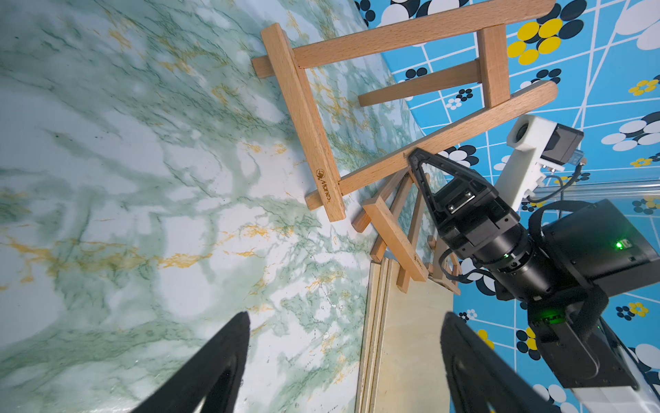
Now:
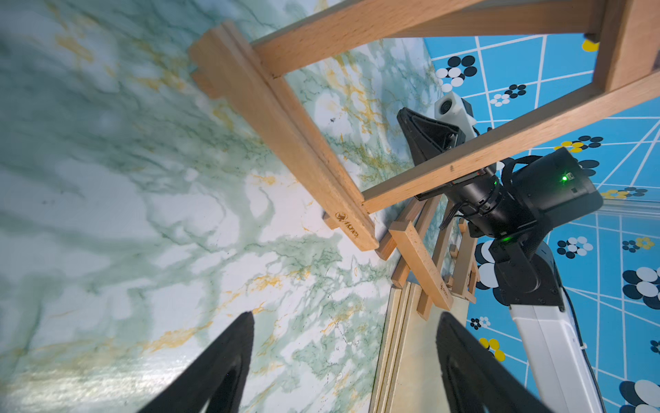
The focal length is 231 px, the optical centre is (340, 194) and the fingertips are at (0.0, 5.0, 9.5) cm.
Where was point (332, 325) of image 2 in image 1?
[316, 284]
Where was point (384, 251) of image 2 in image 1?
[359, 224]
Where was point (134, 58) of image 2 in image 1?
[157, 48]
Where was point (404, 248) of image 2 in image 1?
[381, 228]
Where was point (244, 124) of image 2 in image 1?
[235, 102]
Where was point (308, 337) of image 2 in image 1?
[294, 289]
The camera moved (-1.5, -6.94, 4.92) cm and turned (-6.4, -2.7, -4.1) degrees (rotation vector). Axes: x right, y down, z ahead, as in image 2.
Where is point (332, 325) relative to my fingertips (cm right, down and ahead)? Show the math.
In image 1: (316, 284)
Lens distortion: small
Without the rotation = (316, 284) rotated by (6.4, 2.7, 4.1) degrees = (322, 254)
Shift in y = 254 - 325 = -71 px
Pixels from centre = 254 - 194 = 60 px
Depth = (focal length × move down - pixels from centre × move ahead) / shift = (231 × (-6.94) - 60 × 4.92) / (-71) = (-1603.14 - 295.2) / (-71) = -1898.34 / (-71) = 26.7 cm
Right of the camera ≈ -1.0 cm
Down from the camera ≈ 14.1 cm
From the fingertips = (right, down, depth) - fingertips = (-1.0, 14.1, 26.7) - (0.0, 5.0, 9.5) = (-1.0, 9.1, 17.2) cm
Between the fingers? no
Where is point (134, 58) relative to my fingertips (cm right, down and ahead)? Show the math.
In image 1: (157, 48)
Lens distortion: small, but non-square pixels can throw off triangulation
Estimated depth ≈ 13.0 cm
Right of the camera ≈ -11.7 cm
Down from the camera ≈ -7.2 cm
From the fingertips = (right, down, depth) - fingertips = (-11.7, -7.2, 13.0) - (0.0, 5.0, 9.5) = (-11.7, -12.2, 3.5) cm
Between the fingers? no
